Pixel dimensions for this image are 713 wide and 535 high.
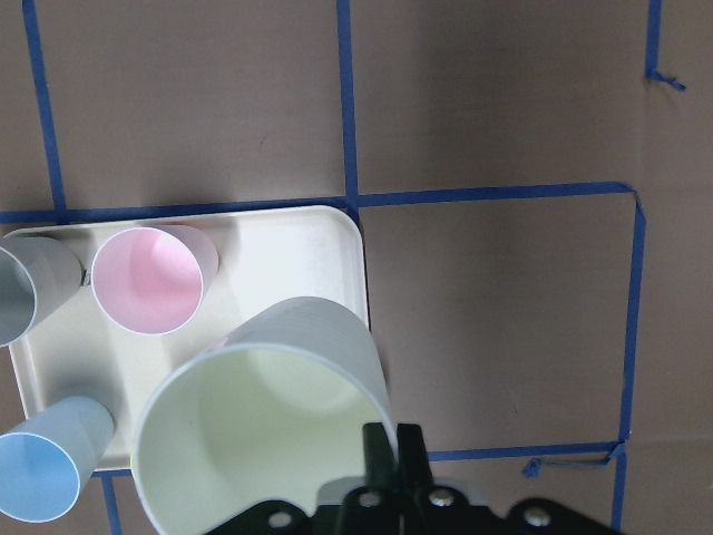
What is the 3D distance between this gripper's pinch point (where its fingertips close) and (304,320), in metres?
0.053

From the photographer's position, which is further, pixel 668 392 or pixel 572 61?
pixel 668 392

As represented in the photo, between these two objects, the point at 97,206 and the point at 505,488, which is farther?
the point at 505,488

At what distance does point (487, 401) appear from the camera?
47.1cm

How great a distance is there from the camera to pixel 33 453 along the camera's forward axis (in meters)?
0.411

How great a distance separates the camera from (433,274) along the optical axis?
1.471ft

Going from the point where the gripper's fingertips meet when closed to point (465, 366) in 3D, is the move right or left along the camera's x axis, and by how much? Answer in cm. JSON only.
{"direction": "right", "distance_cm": 8.3}

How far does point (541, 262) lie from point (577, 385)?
121 mm

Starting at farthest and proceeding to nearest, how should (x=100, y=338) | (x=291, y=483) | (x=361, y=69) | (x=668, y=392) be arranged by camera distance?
(x=668, y=392) → (x=100, y=338) → (x=361, y=69) → (x=291, y=483)

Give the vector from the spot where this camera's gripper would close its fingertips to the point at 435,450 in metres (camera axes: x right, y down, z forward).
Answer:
(0.058, 0.110, 0.318)

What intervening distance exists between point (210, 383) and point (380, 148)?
28.3cm

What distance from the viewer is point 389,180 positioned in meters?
0.433

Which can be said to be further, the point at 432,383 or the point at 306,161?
the point at 432,383

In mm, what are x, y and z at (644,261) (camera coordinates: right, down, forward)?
(250, -7, 452)

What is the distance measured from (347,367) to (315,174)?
305mm

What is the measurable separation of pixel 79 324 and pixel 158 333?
3.47 inches

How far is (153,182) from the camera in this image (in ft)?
1.398

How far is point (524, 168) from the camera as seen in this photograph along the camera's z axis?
1.425ft

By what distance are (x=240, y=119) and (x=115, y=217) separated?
5.23 inches

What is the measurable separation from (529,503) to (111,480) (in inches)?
18.48

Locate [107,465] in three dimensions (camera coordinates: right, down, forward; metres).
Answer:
(-0.227, 0.176, 0.465)

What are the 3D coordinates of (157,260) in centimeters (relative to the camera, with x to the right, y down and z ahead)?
(-16.8, -0.8, 43.1)

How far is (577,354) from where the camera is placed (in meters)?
0.466

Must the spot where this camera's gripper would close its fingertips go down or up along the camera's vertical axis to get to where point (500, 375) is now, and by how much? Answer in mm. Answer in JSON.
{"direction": "down", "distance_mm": 38}

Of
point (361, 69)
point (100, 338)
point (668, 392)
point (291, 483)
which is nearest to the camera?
point (291, 483)

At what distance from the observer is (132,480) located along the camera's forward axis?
1.549ft

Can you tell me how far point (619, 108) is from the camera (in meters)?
0.428
